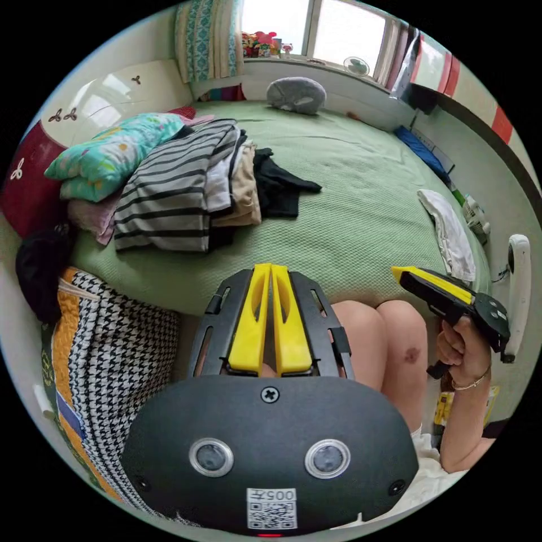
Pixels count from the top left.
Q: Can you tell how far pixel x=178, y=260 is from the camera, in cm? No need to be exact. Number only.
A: 30
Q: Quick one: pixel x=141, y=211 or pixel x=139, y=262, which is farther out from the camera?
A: pixel x=139, y=262
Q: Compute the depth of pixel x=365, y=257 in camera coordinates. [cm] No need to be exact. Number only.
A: 32
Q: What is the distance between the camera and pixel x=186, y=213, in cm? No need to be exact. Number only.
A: 23
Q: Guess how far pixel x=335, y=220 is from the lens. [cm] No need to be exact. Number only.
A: 36
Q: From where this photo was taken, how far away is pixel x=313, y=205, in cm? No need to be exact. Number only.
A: 37
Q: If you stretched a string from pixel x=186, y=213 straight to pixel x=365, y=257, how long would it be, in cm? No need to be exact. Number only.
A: 38
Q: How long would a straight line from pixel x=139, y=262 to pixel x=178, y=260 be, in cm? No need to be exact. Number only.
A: 11
